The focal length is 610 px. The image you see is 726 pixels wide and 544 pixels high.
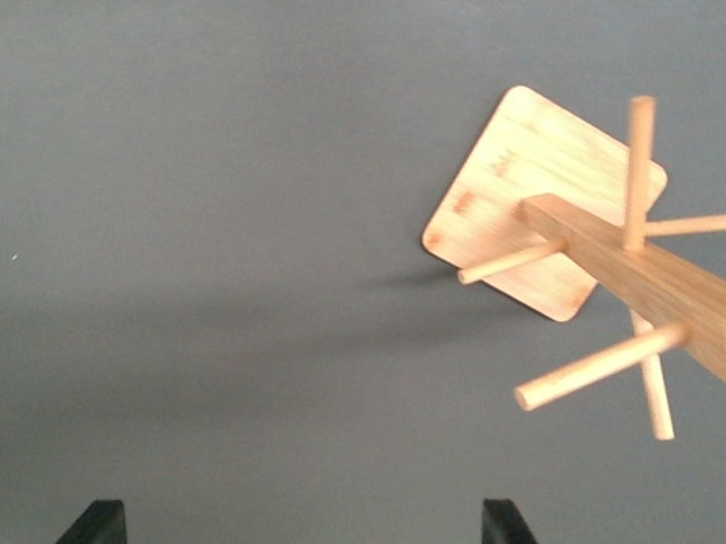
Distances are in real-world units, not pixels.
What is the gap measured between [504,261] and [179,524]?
0.476m

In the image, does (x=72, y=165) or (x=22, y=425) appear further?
(x=22, y=425)

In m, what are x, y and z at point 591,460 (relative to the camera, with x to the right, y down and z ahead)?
(0.234, 0.193, 0.621)

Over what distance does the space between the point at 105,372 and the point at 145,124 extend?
0.251 meters

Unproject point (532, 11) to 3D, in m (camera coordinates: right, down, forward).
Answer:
(0.139, -0.215, 0.519)

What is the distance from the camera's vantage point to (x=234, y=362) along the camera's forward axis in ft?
1.960

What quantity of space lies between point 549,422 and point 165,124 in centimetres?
46.7

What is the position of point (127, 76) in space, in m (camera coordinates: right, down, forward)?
(-0.207, -0.172, 0.532)

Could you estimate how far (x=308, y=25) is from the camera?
522mm

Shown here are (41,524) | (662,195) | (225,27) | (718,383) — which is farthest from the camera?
(41,524)

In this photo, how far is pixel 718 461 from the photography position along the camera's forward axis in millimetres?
620

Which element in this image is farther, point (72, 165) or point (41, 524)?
point (41, 524)

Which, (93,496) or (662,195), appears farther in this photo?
(93,496)

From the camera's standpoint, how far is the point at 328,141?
0.545 m

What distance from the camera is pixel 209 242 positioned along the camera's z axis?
0.568 metres

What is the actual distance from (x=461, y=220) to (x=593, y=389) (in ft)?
0.718

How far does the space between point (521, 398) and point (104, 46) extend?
47.6 cm

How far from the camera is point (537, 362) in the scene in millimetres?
595

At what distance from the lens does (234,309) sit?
1.915 ft

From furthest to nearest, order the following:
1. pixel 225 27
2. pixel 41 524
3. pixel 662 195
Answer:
pixel 41 524, pixel 662 195, pixel 225 27

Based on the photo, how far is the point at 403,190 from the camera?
555 mm

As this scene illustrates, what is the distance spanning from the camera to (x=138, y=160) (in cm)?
55.0

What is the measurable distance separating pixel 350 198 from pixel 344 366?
165mm
